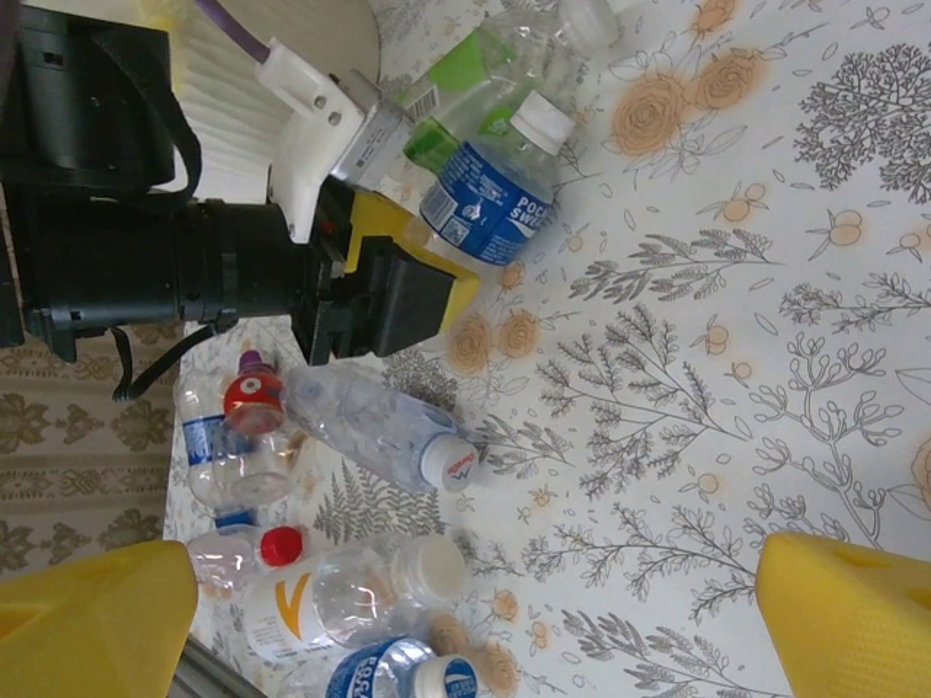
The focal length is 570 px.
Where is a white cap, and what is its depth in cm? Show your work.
Pixel: (538, 119)
Edge pixels: (521, 107), (566, 140)
Size in the image = √((566 − 521)² + (140 − 107)²) = 56 px
Physical size ≈ 3.0 cm
Distance from the camera = focal length × physical size ÷ size in the image = 570 × 3.0 ÷ 56 = 30.5 cm
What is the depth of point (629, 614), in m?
0.282
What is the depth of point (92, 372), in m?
0.704
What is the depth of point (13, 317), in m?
0.206
